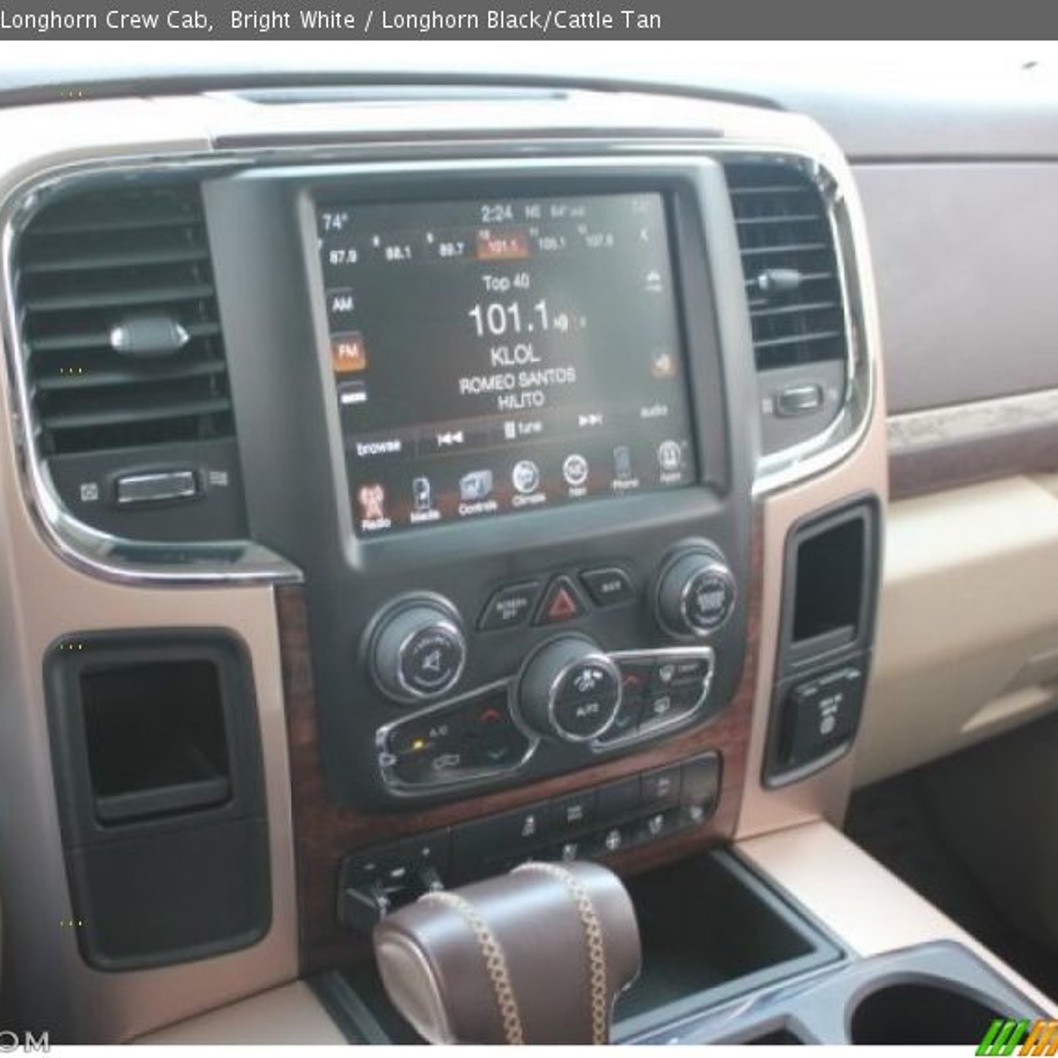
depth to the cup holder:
122.7 cm
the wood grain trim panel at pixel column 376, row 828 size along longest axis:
22.1 cm
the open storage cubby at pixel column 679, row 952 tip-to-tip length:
25.7 cm
